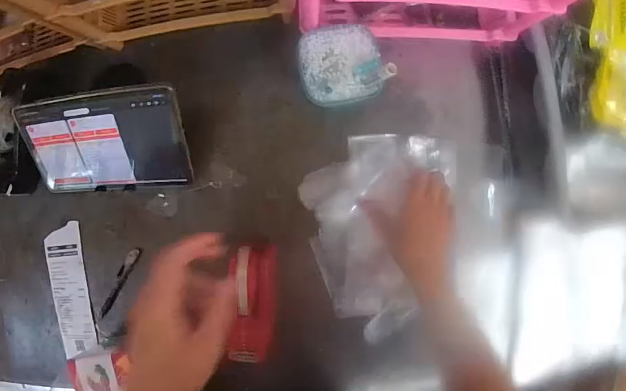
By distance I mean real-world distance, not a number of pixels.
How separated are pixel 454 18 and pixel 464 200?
27.4cm

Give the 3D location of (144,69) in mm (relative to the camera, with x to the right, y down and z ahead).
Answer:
(-255, -198, 590)

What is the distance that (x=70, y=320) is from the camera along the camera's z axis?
0.61m

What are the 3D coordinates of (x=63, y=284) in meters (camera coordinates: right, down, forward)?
(-0.416, 0.137, 0.604)

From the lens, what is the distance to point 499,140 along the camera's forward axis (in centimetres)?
57.7

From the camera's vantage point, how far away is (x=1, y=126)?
1.607 feet

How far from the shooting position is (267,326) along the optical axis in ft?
1.92

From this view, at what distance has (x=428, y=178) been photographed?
1.860ft

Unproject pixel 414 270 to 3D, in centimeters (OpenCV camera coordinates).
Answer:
(14.3, 10.3, 57.4)

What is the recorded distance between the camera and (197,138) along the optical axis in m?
0.60

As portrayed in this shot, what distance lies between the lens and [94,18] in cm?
51.2

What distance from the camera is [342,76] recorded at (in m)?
0.50

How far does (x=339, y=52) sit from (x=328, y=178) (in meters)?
0.18

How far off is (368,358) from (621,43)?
595 mm

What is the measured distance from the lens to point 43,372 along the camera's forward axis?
61.0 cm
